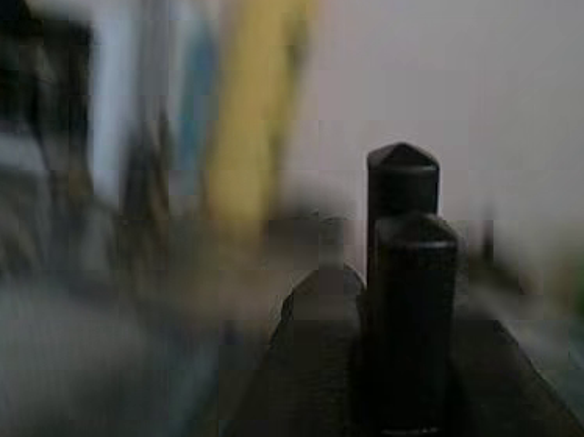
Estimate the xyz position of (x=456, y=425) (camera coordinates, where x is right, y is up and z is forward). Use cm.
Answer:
(1.6, -2.0, 6.1)

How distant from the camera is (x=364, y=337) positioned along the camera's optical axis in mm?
70

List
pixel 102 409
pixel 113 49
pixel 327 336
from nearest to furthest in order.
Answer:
pixel 327 336 < pixel 102 409 < pixel 113 49

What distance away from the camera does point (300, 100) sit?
433 mm

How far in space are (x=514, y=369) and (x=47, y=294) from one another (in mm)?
279

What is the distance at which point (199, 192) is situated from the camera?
0.415m

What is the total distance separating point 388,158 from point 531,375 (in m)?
0.029

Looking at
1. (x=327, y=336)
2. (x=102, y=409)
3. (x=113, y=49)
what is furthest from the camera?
(x=113, y=49)

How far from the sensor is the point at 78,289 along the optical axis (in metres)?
0.313

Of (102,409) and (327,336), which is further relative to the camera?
(102,409)

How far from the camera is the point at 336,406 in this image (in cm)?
6.1

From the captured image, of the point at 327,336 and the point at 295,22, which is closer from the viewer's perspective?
the point at 327,336

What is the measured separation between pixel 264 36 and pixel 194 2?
1.84 inches

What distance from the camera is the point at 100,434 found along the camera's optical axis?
0.852 feet

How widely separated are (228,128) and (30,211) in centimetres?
12.8

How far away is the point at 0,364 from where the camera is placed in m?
0.257

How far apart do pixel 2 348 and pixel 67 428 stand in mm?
46

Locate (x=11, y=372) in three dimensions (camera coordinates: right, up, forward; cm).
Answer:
(-10.9, -6.0, 25.3)

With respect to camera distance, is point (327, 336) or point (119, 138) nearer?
point (327, 336)

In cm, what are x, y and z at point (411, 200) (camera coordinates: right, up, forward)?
(1.3, 0.2, 7.1)

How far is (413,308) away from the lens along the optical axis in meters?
0.061

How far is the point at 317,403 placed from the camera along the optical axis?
0.201 ft
